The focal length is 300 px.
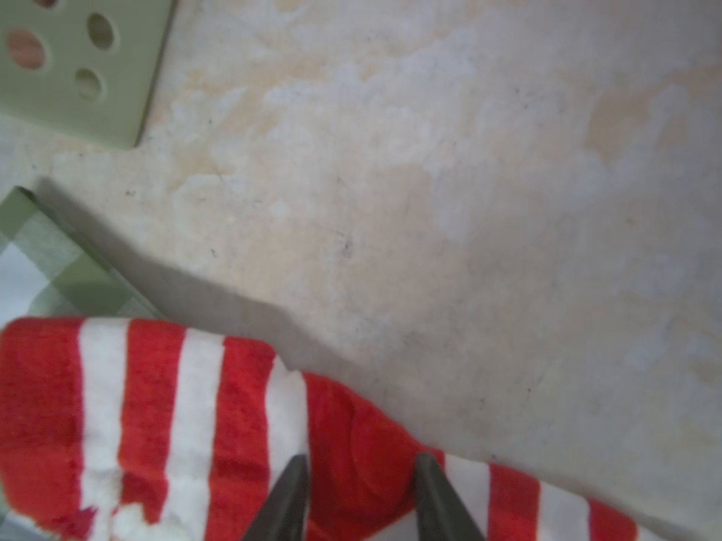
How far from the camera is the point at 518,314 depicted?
0.319 feet

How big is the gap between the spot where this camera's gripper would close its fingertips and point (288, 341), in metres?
0.04

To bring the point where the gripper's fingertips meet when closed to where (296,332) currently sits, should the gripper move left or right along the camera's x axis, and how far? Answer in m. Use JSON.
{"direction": "left", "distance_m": 0.025}

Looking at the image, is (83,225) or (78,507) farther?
(83,225)

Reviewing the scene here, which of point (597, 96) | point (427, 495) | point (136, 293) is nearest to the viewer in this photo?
point (427, 495)

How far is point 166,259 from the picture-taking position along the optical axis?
11.7 cm

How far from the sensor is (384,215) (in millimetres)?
103

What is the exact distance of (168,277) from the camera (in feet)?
0.38

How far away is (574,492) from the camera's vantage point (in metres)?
0.09

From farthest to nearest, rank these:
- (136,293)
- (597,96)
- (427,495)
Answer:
(136,293) > (597,96) > (427,495)

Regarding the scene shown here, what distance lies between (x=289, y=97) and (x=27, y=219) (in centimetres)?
10.7

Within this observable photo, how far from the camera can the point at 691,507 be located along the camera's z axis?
0.09m

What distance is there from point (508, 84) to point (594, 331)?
0.251ft

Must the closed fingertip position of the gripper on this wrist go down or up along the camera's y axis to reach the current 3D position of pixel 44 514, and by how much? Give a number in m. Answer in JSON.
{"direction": "down", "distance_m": 0.020}

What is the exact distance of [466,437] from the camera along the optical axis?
100 mm

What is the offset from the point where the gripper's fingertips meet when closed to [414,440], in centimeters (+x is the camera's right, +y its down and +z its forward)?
(1.6, -0.6, 0.1)

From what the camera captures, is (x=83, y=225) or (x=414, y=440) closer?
(x=414, y=440)

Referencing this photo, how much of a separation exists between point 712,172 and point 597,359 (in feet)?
0.19

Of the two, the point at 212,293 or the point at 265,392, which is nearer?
the point at 265,392

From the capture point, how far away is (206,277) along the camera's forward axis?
11.4cm

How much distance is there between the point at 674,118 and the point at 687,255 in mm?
37

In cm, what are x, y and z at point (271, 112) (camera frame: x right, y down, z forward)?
(-3.1, -5.1, 10.9)

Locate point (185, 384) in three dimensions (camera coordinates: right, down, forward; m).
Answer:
(-0.055, 0.034, 0.094)

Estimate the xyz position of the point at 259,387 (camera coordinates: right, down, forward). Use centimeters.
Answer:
(-3.1, 3.4, 9.2)

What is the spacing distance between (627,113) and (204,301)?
0.15 m

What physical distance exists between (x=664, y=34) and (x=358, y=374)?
13.2 cm

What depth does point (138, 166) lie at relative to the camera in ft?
0.39
